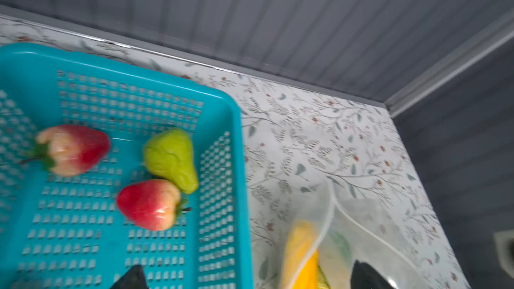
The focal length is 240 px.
### To pick up the red fruit at (148, 199), how wide is it across, in m? Format: JSON
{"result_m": 0.074}

### Give me the range from the camera to the teal basket. Measure in m. Format: JSON
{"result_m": 0.249}

